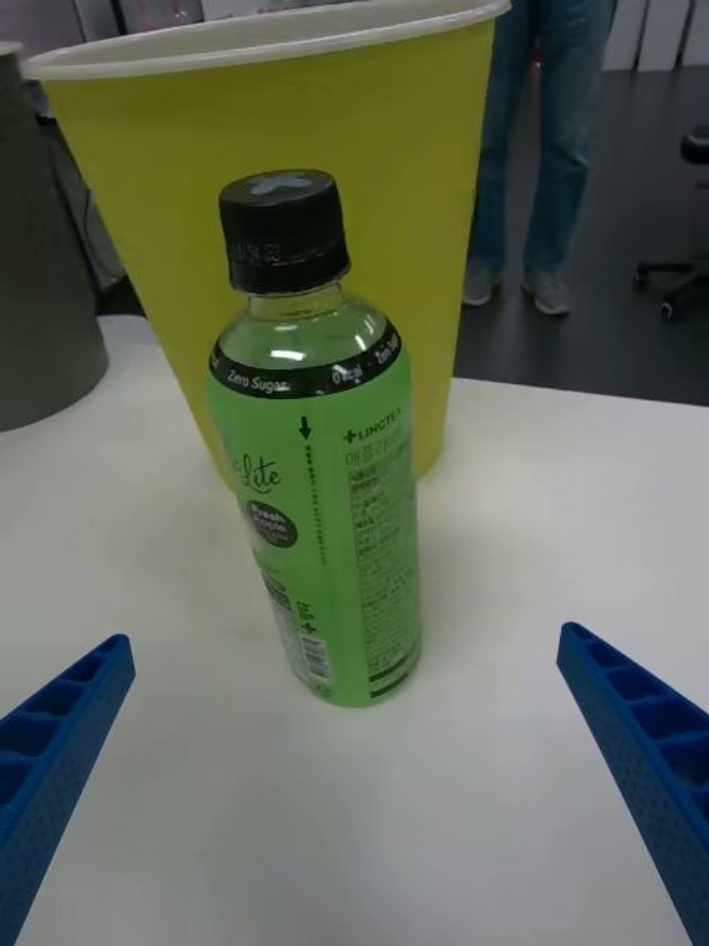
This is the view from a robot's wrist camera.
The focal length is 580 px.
gripper aperture needed for the bottle @ (316, 445)?
A) 11 cm
B) 3 cm
C) 6 cm
C) 6 cm

Guess how far the bottle @ (316, 445) is from the lens.
A) 43 cm
B) 9 cm
C) 16 cm
D) 26 cm
C) 16 cm

How far does the bottle @ (316, 445) sit from the green bin @ (392, 192)?
A) 25 cm
B) 13 cm
B) 13 cm

If I'm looking through this camera, how far away is the green bin @ (392, 192)?
A) 11 cm
B) 23 cm
B) 23 cm

